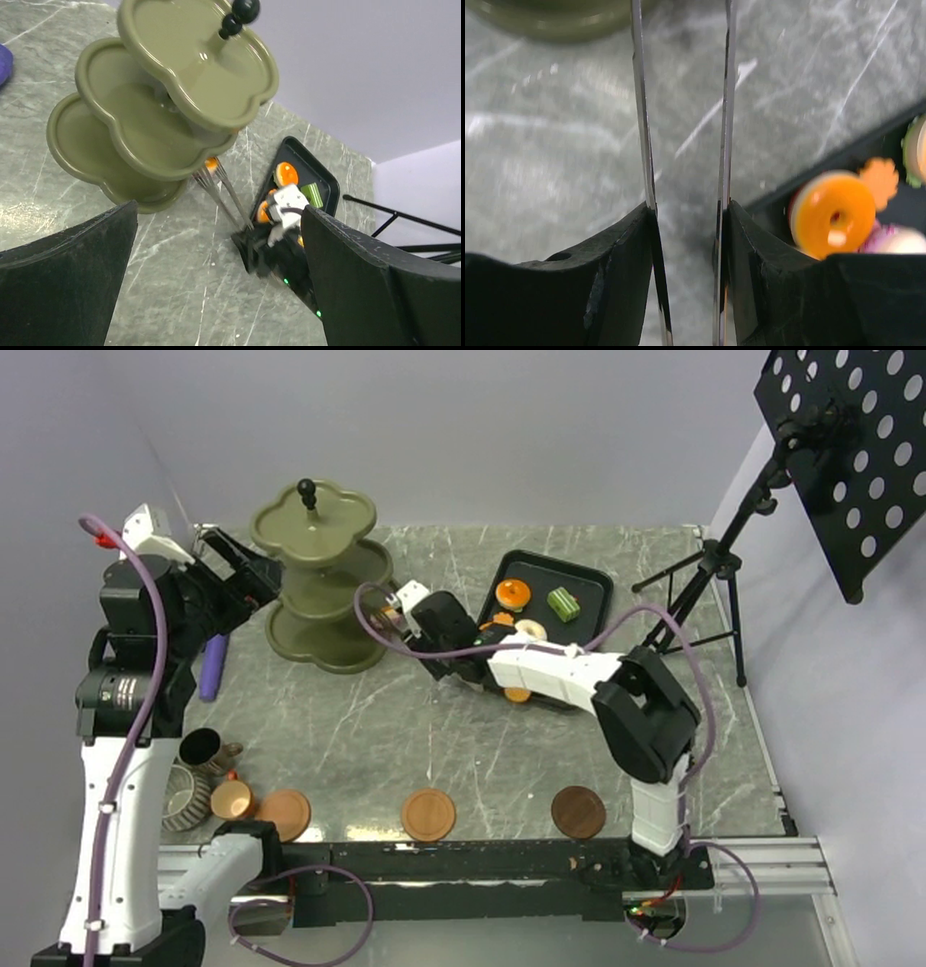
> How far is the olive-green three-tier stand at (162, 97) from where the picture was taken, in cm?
40.3 cm.
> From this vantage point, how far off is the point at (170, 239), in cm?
50.9 cm.
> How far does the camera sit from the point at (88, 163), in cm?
45.3 cm.
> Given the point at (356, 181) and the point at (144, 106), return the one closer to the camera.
The point at (144, 106).
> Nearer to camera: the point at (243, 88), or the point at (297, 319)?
The point at (243, 88).
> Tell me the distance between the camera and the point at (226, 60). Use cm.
34.2 cm.
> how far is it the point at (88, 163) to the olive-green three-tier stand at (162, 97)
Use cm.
16.9 cm.
